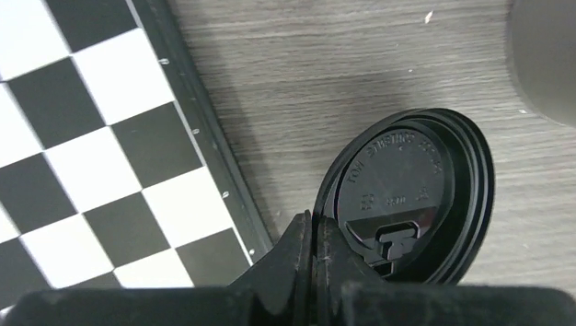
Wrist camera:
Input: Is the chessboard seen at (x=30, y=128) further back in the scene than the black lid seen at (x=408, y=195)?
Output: Yes.
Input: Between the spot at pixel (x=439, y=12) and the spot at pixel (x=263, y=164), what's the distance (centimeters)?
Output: 12.4 centimetres.
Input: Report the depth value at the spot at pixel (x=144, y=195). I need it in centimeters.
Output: 21.0 centimetres.
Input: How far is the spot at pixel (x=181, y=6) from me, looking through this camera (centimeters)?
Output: 20.6 centimetres.
